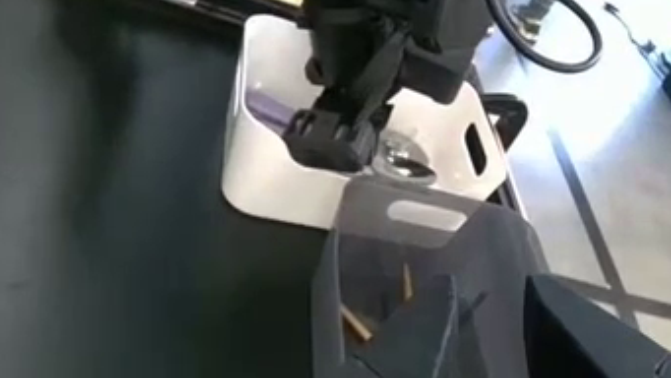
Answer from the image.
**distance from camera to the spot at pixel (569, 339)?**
3.1 in

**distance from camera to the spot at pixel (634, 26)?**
152.9 in

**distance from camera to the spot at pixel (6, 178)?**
16.6 in

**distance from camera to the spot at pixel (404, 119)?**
22.2 in

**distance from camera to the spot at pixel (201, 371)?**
14.5 in

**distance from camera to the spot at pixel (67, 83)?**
19.9 in

